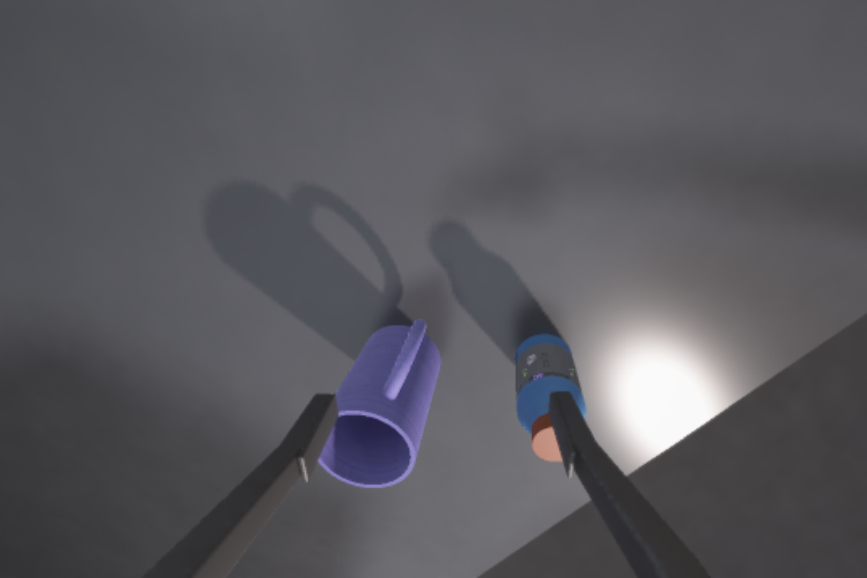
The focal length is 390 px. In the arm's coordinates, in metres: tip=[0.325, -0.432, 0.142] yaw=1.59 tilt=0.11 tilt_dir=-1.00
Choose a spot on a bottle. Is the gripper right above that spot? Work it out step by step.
Bottle: pixel (534, 385)
Going straight down, the gripper lands at: (473, 267)
Offset right in the picture ≈ 0.047 m
Offset up in the picture ≈ -0.061 m
Picture right, in the arm's axes = (cos(yaw), sin(yaw)) = (cos(1.59), sin(1.59)) = (-0.019, 1.000)
Picture up, in the arm's axes = (-sin(yaw), cos(yaw)) = (-1.000, -0.019)
Move = offset right × picture right + offset up × picture up = 0.047 × (-0.019, 1.000) + (-0.061) × (-1.000, -0.019) = (0.060, 0.048) m
Goal = tip + move = (0.325, -0.432) + (0.060, 0.048) = (0.385, -0.384) m
Distance to move = √(0.060² + 0.048²) = 0.077 m
Lined up (within 0.02 m)? 0.077 ≥ 0.02, so no
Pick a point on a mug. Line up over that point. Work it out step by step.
Mug: pixel (365, 393)
Going straight down, the gripper lands at: (473, 267)
Offset right in the picture ≈ -0.062 m
Offset up in the picture ≈ -0.054 m
Picture right, in the arm's axes = (cos(yaw), sin(yaw)) = (cos(1.59), sin(1.59)) = (-0.019, 1.000)
Picture up, in the arm's axes = (-sin(yaw), cos(yaw)) = (-1.000, -0.019)
Move = offset right × picture right + offset up × picture up = -0.062 × (-0.019, 1.000) + (-0.054) × (-1.000, -0.019) = (0.055, -0.061) m
Goal = tip + move = (0.325, -0.432) + (0.055, -0.061) = (0.380, -0.493) m
Distance to move = √(0.055² + (-0.061)²) = 0.082 m
Lined up before the move (within 0.02 m)? 0.082 ≥ 0.02, so no
